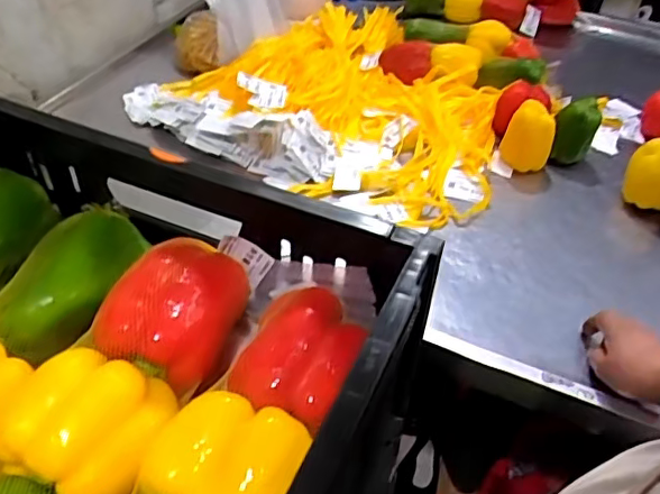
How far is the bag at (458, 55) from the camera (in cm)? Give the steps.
Edge pixels: (378, 61), (546, 67)
True span ~ 30.2 cm
Span in pixels = sqrt((546 - 378)**2 + (67 - 61)**2) = 168 px
Focal length ~ 630 px
Depth = focal length * true span / span in pixels = 630 * 30.2 / 168 = 113.2 cm
